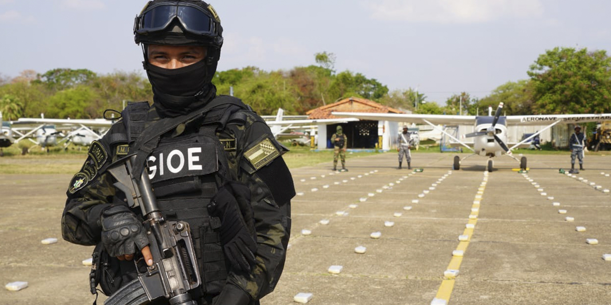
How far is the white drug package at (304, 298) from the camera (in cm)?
481.6
